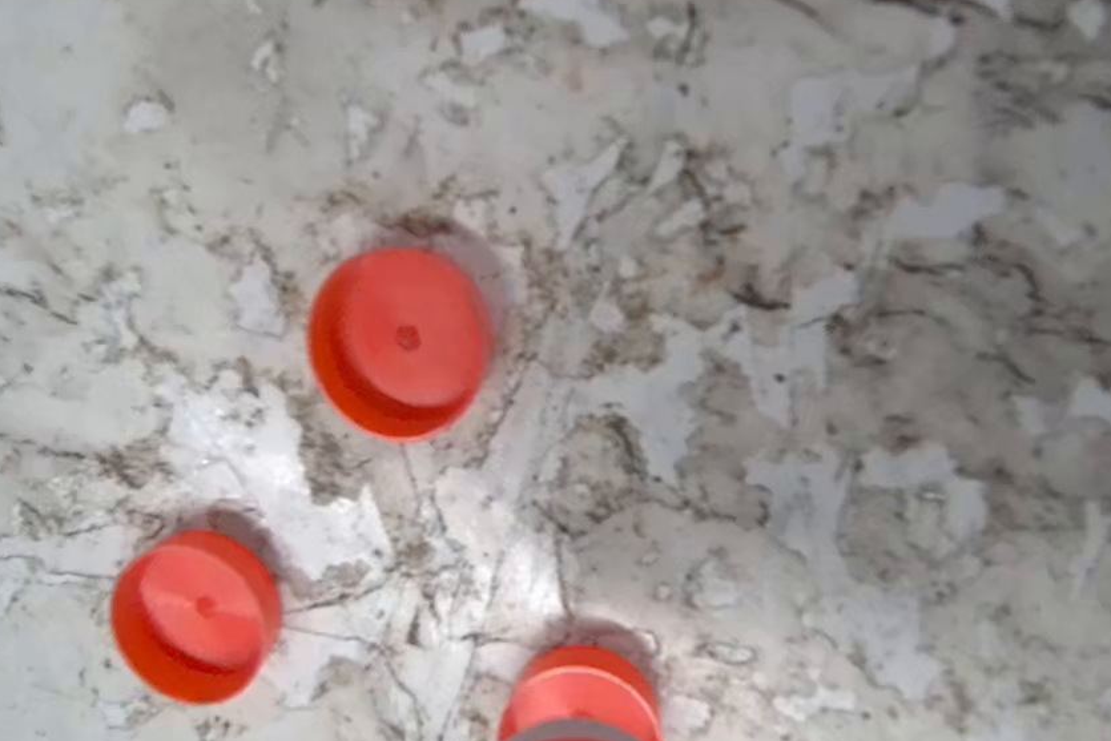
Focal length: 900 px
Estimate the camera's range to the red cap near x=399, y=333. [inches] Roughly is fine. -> Roughly 5 in.
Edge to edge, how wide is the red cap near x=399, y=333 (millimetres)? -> About 27 mm.
